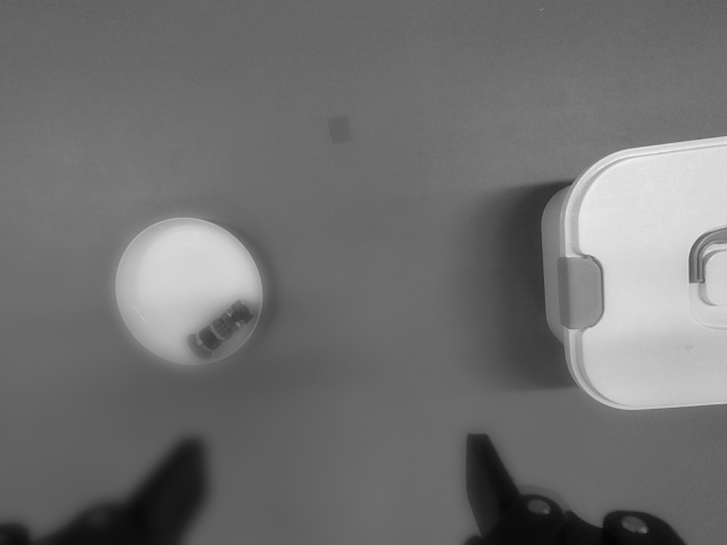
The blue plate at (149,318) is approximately 7 inches in width.
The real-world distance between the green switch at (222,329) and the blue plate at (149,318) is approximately 5 inches.
